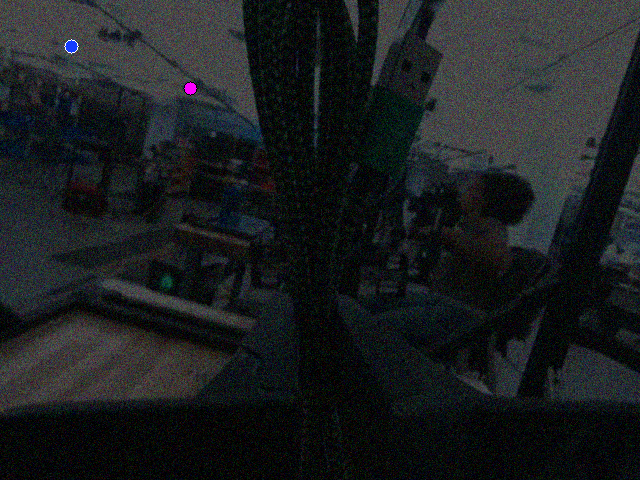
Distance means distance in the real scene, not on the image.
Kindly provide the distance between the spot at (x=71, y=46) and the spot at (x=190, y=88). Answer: The distance is about 4.9 feet.
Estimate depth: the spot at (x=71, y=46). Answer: Roughly 16.2 feet from the viewpoint.
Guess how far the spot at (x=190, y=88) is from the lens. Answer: I'd say 16.8 feet.
